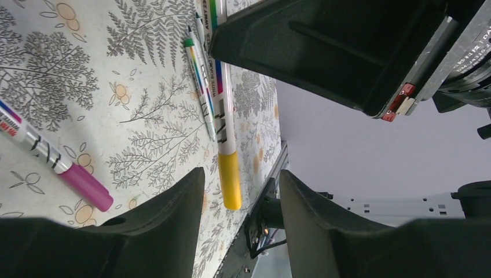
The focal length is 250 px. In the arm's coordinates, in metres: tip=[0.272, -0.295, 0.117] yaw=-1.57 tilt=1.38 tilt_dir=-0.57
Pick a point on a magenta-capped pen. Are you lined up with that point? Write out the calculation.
Magenta-capped pen: at (57, 165)
Going straight down, the gripper lands at: (107, 171)
Gap right in the picture ≈ -0.042 m
Gap up in the picture ≈ 0.003 m
Picture right, in the arm's axes = (cos(yaw), sin(yaw)) = (cos(-1.57), sin(-1.57)) = (0.001, -1.000)
Picture up, in the arm's axes = (-sin(yaw), cos(yaw)) = (1.000, 0.001)
Move = gap right × picture right + gap up × picture up = -0.042 × (0.001, -1.000) + 0.003 × (1.000, 0.001) = (0.003, 0.042) m
Goal = tip + move = (0.272, -0.295) + (0.003, 0.042) = (0.275, -0.253) m
Distance to move = √(0.003² + 0.042²) = 0.042 m
Lined up (within 0.02 m)? 0.042 ≥ 0.02, so no
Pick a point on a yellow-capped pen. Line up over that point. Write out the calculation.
Yellow-capped pen: at (226, 133)
Going straight down, the gripper lands at: (107, 171)
Gap right in the picture ≈ -0.025 m, ignoring height (the point only appears right of the landing spot because of the viewpoint)
Gap up in the picture ≈ 0.020 m
Picture right, in the arm's axes = (cos(yaw), sin(yaw)) = (cos(-1.57), sin(-1.57)) = (0.001, -1.000)
Picture up, in the arm's axes = (-sin(yaw), cos(yaw)) = (1.000, 0.001)
Move = gap right × picture right + gap up × picture up = -0.025 × (0.001, -1.000) + 0.020 × (1.000, 0.001) = (0.020, 0.025) m
Goal = tip + move = (0.272, -0.295) + (0.020, 0.025) = (0.292, -0.270) m
Distance to move = √(0.020² + 0.025²) = 0.032 m
Lined up before moving (within 0.02 m)? 0.032 ≥ 0.02, so no
